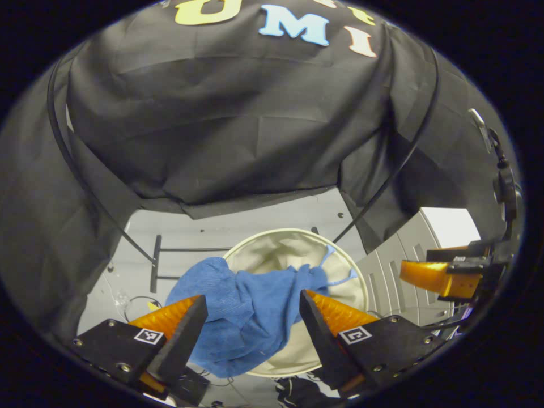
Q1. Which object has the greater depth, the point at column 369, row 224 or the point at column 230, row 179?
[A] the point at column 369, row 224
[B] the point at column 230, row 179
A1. A

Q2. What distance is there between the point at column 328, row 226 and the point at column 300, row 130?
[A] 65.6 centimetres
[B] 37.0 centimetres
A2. A

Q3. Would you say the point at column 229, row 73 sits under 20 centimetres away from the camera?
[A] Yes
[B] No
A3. B

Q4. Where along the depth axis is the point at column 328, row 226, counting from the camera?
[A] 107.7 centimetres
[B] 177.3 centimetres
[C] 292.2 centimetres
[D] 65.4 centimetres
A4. A

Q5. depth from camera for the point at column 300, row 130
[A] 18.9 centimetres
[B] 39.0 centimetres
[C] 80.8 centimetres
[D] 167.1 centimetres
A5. C

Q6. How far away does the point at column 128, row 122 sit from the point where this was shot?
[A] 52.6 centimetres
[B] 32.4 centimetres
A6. A

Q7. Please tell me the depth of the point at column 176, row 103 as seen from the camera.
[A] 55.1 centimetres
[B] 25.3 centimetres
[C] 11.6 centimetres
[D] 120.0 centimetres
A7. A

